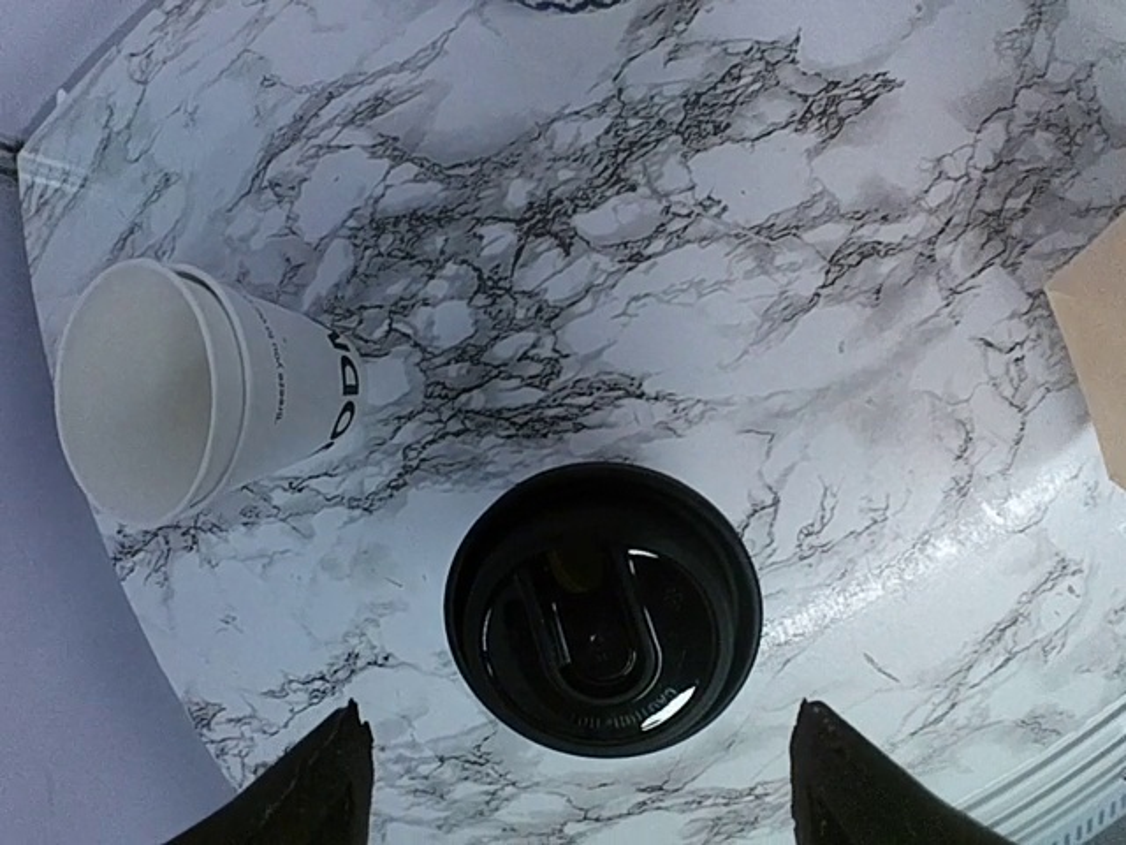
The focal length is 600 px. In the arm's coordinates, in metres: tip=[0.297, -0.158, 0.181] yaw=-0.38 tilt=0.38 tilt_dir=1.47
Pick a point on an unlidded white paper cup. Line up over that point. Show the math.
Unlidded white paper cup: pixel (194, 396)
Where the gripper would land: (602, 631)
Offset right in the picture ≈ -0.131 m
Offset up in the picture ≈ 0.063 m
Picture right, in the arm's axes = (cos(yaw), sin(yaw)) = (cos(-0.38), sin(-0.38)) = (0.929, -0.371)
Picture up, in the arm's axes = (-sin(yaw), cos(yaw)) = (0.371, 0.929)
Move = offset right · picture right + offset up · picture up = -0.131 · (0.929, -0.371) + 0.063 · (0.371, 0.929) = (-0.098, 0.107) m
New position = tip + move = (0.297, -0.158) + (-0.098, 0.107) = (0.199, -0.051) m
Length of the move = √((-0.098)² + 0.107²) = 0.145 m
Already lined up (within 0.02 m)? 0.145 ≥ 0.02, so no
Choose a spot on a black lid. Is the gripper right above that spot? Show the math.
Black lid: pixel (602, 608)
Where the gripper would land: (602, 631)
Offset right in the picture ≈ 0.001 m
Offset up in the picture ≈ 0.007 m
Picture right, in the arm's axes = (cos(yaw), sin(yaw)) = (cos(-0.38), sin(-0.38)) = (0.929, -0.371)
Picture up, in the arm's axes = (-sin(yaw), cos(yaw)) = (0.371, 0.929)
Move = offset right · picture right + offset up · picture up = 0.001 · (0.929, -0.371) + 0.007 · (0.371, 0.929) = (0.004, 0.006) m
New position = tip + move = (0.297, -0.158) + (0.004, 0.006) = (0.301, -0.152) m
Length of the move = √(0.004² + 0.006²) = 0.007 m
Lined up (within 0.02 m)? 0.007 < 0.02, so yes
